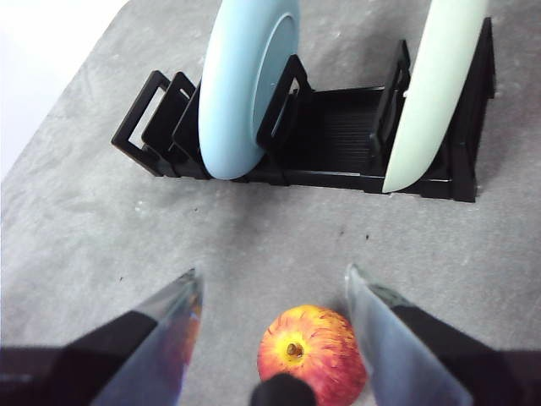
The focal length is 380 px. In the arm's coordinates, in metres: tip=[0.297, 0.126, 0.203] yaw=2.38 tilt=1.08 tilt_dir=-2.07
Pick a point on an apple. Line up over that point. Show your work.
Apple: at (312, 350)
Where the gripper would land: (390, 386)
Gap right in the image: about -0.035 m
Gap up in the image: about 0.012 m
Image right, in the arm's axes = (cos(yaw), sin(yaw)) = (cos(2.38), sin(2.38)) = (-0.724, 0.690)
Image up, in the arm's axes = (-sin(yaw), cos(yaw)) = (-0.690, -0.724)
Move = gap right * image right + gap up * image up = -0.035 * (-0.724, 0.690) + 0.012 * (-0.690, -0.724) = (0.017, -0.033) m
New position = tip + move = (0.297, 0.126) + (0.017, -0.033) = (0.314, 0.093) m
Length of the move = sqrt(0.017^2 + (-0.033)^2) = 0.037 m
Lined up to begin with (within 0.02 m)? 0.037 >= 0.02, so no
